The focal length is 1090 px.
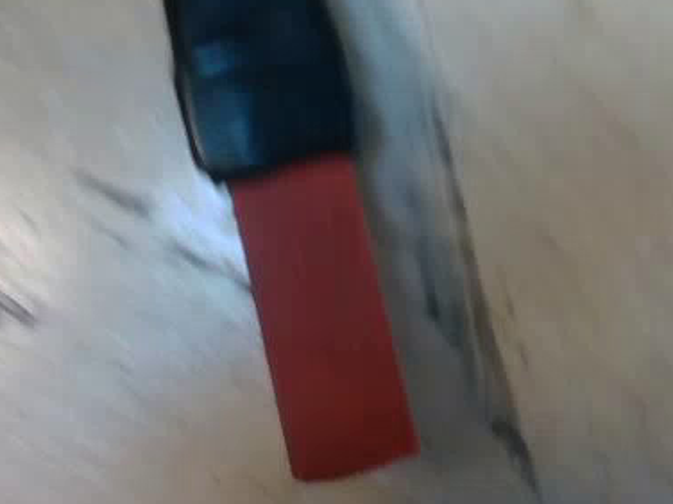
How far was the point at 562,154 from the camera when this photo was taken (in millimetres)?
189

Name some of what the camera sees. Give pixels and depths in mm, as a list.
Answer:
- dark handle (249,36): 160 mm

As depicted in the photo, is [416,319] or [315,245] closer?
[315,245]

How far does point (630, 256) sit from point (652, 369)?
21 mm

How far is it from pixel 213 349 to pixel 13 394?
0.036 m

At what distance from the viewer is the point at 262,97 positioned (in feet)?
0.527

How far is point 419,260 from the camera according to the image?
0.191 metres

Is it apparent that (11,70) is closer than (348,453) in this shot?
No

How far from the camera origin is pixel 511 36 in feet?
0.614

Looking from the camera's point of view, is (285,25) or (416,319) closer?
(285,25)

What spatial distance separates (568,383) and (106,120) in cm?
9.2

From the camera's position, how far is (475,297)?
0.628ft

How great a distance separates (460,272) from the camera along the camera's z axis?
19.1 centimetres

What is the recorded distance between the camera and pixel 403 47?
188 mm

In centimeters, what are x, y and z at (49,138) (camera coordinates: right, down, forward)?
(-4.8, -1.9, 19.1)

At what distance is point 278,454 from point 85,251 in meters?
0.049

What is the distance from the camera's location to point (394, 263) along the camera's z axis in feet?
0.628

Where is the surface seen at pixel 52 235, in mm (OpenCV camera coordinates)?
(-48, -3, 193)
